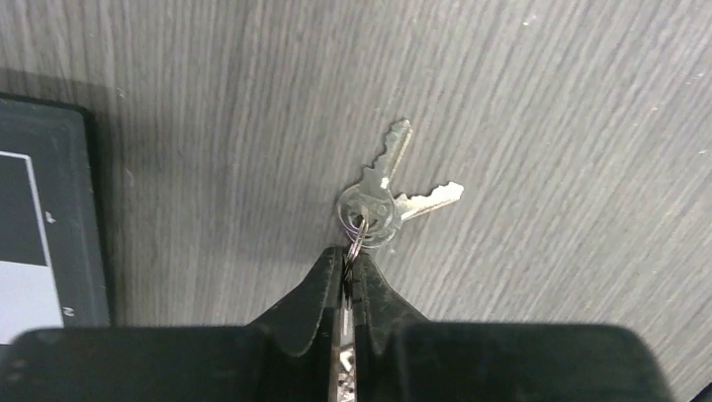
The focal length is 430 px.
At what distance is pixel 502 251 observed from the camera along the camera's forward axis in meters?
0.152

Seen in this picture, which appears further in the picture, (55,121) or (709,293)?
(709,293)

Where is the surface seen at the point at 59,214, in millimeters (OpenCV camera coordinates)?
(-81, 4, 114)

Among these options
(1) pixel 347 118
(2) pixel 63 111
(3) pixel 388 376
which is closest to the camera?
(3) pixel 388 376

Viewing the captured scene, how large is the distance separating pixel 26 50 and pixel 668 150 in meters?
0.190

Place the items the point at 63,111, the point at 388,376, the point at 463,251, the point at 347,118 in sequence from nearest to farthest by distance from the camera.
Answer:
the point at 388,376 < the point at 63,111 < the point at 347,118 < the point at 463,251

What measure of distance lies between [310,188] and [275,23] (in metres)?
0.050

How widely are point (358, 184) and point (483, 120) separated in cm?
4.2

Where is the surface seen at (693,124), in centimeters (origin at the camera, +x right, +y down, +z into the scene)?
(10.3, -2.3, 13.1)

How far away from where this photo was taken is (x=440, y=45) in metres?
0.116

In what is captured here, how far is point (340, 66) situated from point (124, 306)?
12.0 centimetres

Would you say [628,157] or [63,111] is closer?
[63,111]

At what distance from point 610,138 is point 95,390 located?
0.145 meters

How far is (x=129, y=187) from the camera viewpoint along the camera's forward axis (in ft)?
0.440

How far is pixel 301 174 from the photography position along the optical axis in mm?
134

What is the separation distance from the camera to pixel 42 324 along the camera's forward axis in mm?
134

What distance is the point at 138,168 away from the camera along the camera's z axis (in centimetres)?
13.1

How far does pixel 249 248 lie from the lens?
14.7cm

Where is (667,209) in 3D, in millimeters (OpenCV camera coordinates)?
(107, 3, 146)

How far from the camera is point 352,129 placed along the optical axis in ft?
0.418

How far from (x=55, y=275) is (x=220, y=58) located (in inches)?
3.16

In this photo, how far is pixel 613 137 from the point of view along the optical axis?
132 millimetres

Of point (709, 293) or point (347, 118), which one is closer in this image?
point (347, 118)
